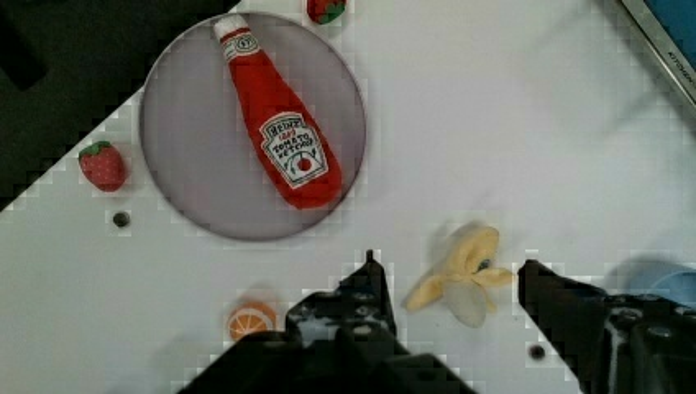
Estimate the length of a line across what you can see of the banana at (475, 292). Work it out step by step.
True span ≈ 7.6 cm
Opposite edges: (446, 264), (494, 310)
Span in pixels = √((494 - 446)² + (310 - 264)²) = 66 px
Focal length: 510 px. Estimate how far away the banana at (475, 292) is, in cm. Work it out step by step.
Depth = focal length · true span / span in pixels = 510 · 7.6 / 66 = 58.7 cm
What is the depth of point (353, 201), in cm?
56.0
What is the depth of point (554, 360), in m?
0.57
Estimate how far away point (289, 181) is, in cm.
50.1
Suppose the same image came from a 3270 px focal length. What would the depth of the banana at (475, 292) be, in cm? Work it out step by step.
Depth = focal length · true span / span in pixels = 3270 · 7.6 / 66 = 376.5 cm
